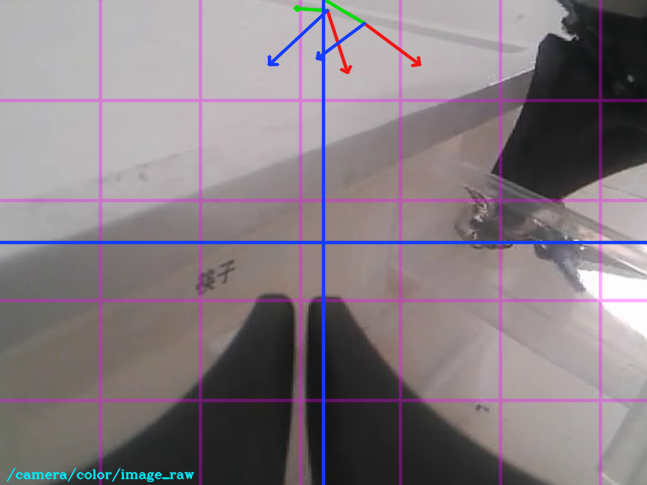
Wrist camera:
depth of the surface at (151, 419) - 15.9cm.
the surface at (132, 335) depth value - 14.4cm.
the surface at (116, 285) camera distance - 12.1cm.
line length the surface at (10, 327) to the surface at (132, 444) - 5.0cm.
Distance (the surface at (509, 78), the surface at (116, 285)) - 16.0cm.
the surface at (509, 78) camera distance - 22.8cm.
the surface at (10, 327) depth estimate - 10.8cm.
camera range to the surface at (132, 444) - 6.9cm.
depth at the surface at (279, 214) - 15.1cm.
